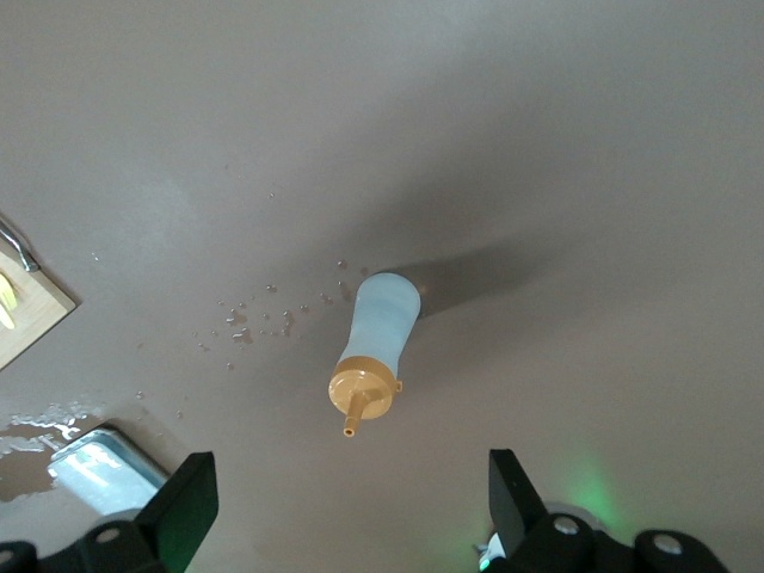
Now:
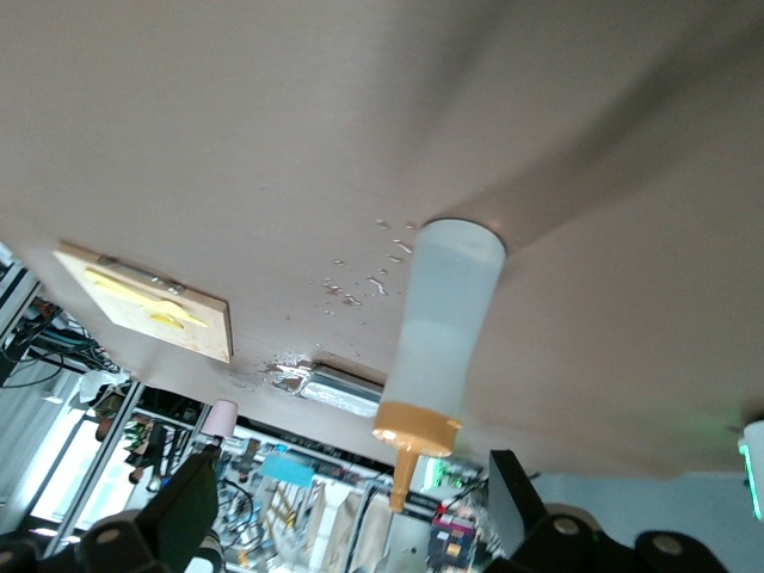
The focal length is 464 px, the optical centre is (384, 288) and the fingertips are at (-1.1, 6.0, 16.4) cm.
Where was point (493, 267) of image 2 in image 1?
[411, 318]
